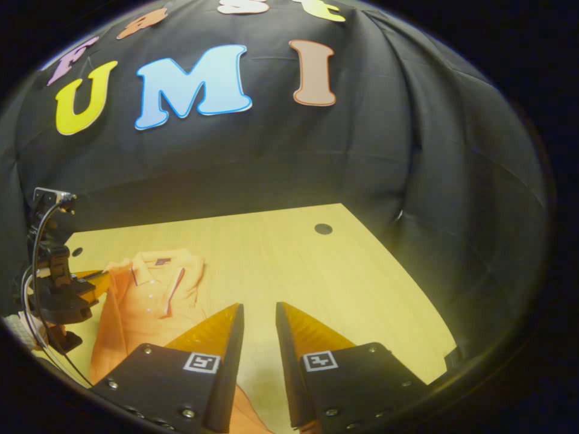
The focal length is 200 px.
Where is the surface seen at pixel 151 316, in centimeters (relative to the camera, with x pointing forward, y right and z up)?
(25.3, -25.6, -22.1)

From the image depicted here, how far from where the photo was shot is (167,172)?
0.48 meters

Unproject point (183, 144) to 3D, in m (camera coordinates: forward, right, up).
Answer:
(0.453, -0.291, 0.240)

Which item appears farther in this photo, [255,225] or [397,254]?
[397,254]

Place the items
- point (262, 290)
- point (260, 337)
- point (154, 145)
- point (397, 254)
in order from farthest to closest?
point (397, 254), point (154, 145), point (262, 290), point (260, 337)

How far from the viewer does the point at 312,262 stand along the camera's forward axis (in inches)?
17.27

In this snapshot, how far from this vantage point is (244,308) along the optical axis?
1.042 ft

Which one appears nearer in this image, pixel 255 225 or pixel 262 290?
pixel 262 290

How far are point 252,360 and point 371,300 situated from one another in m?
0.26

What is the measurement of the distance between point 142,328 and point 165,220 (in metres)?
0.43

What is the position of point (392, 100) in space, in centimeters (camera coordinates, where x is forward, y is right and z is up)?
(49.6, 39.2, 46.8)

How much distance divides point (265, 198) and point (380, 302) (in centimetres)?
47.4

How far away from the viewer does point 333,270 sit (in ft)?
1.36

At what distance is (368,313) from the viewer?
0.31m

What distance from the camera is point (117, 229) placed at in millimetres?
490

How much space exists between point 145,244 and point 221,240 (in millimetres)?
242

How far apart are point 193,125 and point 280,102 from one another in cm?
25.9

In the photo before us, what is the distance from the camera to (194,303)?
308mm

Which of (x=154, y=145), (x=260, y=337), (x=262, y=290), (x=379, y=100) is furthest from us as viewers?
(x=379, y=100)

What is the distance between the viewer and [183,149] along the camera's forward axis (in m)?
0.46

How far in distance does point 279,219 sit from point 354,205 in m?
0.30

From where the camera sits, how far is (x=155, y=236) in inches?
19.09

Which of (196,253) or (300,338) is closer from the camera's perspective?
(300,338)
